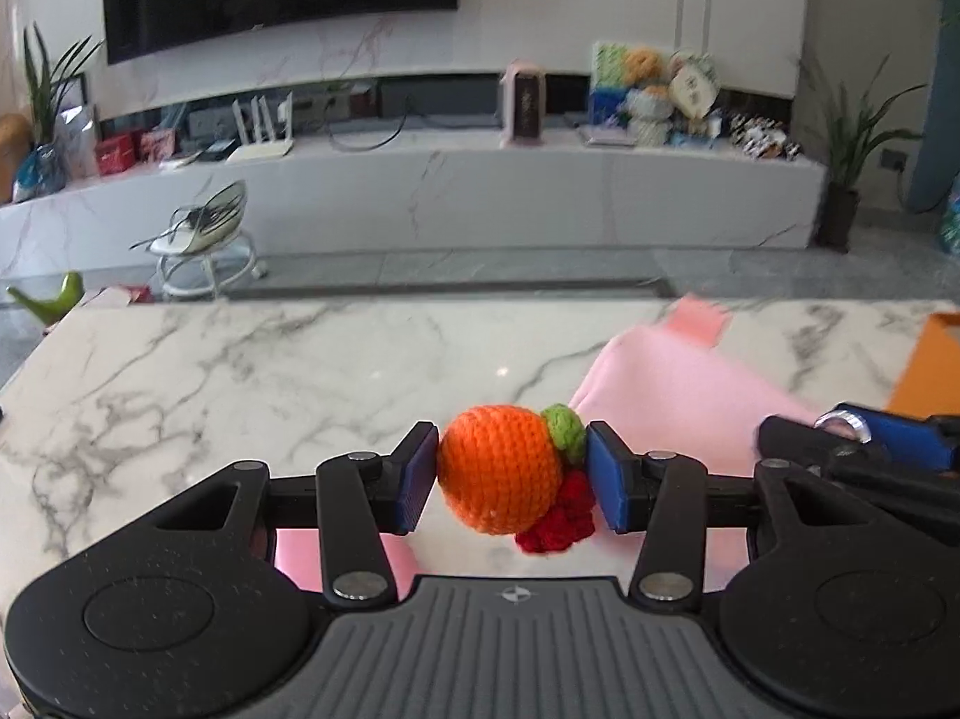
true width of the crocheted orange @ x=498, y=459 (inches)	1.3
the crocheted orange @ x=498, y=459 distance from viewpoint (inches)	5.1
